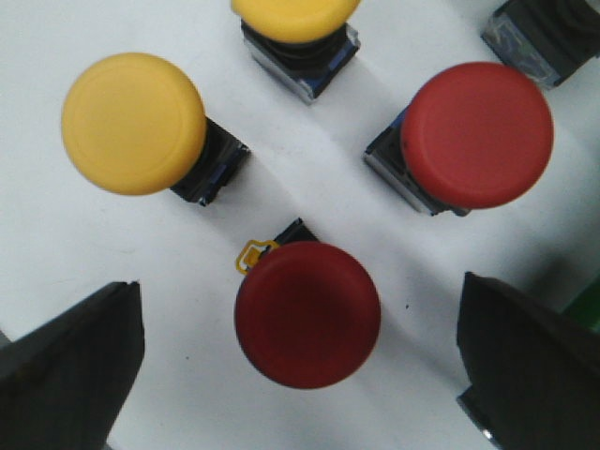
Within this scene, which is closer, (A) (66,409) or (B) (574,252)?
(A) (66,409)

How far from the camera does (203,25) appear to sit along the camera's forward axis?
0.196 metres

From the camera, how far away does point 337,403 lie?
0.191 m

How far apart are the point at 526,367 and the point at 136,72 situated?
0.111 m

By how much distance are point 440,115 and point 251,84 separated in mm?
99

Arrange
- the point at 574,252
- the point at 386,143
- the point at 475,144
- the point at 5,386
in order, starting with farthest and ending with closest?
the point at 574,252
the point at 386,143
the point at 475,144
the point at 5,386

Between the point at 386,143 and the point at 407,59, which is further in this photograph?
the point at 407,59

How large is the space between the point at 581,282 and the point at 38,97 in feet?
0.784

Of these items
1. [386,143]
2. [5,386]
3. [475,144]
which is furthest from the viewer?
[386,143]

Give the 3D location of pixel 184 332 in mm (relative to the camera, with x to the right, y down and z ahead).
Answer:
(-49, 54, 194)

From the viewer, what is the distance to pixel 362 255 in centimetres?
19.2

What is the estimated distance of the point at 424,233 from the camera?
19.1cm

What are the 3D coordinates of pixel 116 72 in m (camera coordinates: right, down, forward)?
(-0.048, -0.034, 0.121)

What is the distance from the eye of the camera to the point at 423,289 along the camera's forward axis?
0.191 meters

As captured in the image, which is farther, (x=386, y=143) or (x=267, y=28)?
(x=386, y=143)

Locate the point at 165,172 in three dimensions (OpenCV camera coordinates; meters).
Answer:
(-0.035, -0.008, 0.121)

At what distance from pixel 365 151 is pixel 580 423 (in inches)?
4.86

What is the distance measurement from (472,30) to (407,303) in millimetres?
116

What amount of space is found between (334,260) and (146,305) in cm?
10.9

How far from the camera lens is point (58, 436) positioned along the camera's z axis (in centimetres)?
6.9

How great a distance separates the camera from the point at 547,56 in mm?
165

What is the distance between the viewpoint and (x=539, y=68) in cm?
17.3

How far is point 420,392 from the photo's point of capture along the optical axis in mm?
190
